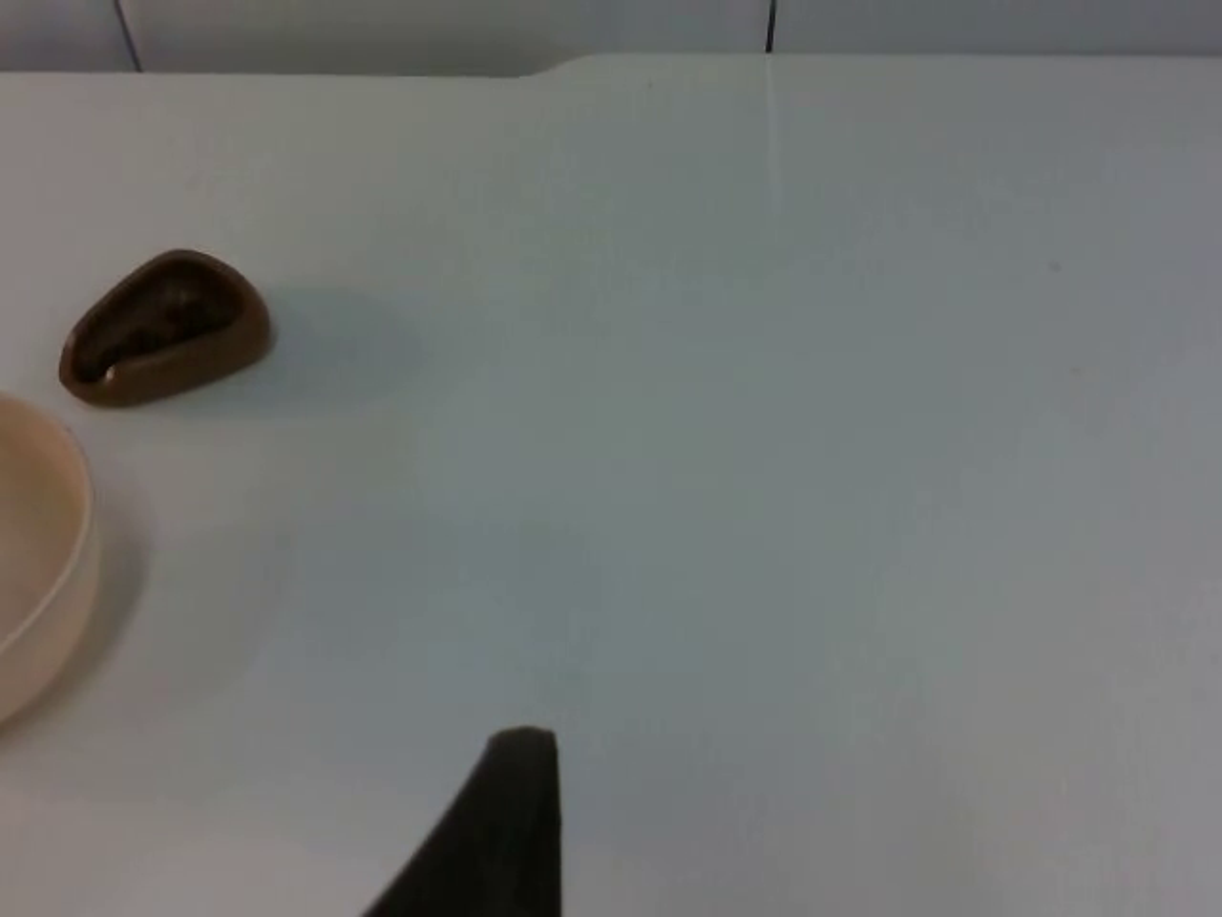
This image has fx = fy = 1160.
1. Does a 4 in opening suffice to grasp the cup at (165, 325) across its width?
Yes
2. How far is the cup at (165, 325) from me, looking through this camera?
52.9 cm
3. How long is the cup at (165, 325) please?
9.0 cm
